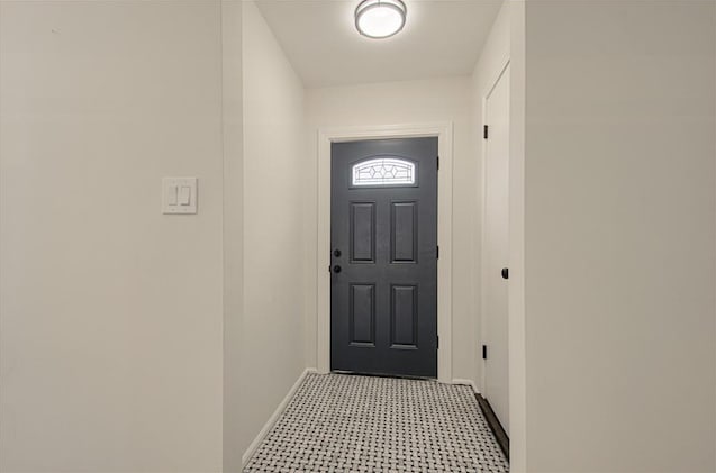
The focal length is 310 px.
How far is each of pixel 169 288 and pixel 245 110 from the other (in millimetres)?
1014

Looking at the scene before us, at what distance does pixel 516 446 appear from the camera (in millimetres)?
1044

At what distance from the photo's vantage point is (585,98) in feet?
3.18

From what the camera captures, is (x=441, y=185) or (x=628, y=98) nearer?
(x=628, y=98)

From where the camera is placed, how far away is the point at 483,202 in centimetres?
219

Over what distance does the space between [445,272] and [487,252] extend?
0.40 m

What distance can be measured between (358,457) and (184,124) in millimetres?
1680

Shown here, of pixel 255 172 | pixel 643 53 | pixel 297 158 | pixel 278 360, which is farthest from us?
pixel 297 158

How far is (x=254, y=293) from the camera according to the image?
171 centimetres

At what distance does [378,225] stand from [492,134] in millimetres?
1066

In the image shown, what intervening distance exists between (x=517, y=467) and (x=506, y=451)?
2.23ft

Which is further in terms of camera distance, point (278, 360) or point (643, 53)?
point (278, 360)

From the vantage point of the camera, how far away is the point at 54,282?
103 cm

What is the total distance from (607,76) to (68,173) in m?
1.74

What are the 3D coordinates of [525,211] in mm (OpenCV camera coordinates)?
(520, -77, 972)

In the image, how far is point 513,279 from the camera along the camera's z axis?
1069 millimetres

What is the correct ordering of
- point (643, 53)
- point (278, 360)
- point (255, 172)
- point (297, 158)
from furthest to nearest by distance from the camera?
point (297, 158) → point (278, 360) → point (255, 172) → point (643, 53)

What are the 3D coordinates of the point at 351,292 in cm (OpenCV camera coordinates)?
(-6, 47, 262)

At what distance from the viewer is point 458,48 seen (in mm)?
2091

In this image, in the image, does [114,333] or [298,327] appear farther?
[298,327]

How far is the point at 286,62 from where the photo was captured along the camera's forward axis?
2196 millimetres

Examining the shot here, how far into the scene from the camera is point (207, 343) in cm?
97

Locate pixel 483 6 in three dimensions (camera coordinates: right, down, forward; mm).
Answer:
(683, -1253, 1698)
